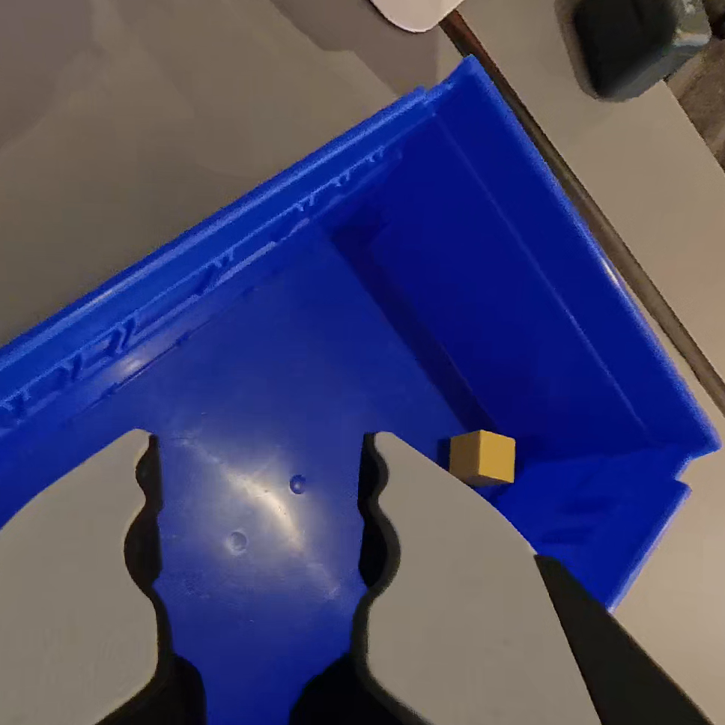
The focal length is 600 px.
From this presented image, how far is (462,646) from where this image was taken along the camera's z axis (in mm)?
75

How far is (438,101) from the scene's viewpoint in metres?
0.302

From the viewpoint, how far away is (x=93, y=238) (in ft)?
0.942

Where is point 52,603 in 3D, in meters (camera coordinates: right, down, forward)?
(-0.042, 0.033, 0.072)

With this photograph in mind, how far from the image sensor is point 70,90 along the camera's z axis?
305 millimetres

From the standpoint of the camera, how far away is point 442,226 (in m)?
0.342

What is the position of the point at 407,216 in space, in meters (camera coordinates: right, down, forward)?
(0.020, -0.071, 0.349)

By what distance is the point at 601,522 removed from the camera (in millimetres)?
300

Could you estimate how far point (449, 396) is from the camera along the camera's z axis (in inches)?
14.68

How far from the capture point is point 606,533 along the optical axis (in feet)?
0.953

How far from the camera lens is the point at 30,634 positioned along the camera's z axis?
0.066 metres
